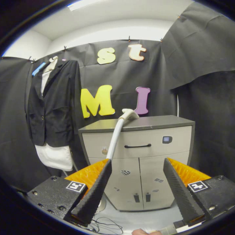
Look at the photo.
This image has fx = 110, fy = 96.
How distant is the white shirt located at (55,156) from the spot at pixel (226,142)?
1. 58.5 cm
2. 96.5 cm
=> 2
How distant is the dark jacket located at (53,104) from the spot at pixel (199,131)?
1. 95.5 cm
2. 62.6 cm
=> 1
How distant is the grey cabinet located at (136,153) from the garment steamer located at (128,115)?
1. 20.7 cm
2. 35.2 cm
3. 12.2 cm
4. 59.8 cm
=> 1
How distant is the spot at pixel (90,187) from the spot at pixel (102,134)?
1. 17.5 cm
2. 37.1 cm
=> 2
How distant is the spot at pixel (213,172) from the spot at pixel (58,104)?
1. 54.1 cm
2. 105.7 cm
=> 2
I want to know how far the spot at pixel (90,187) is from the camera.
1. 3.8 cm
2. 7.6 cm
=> 2
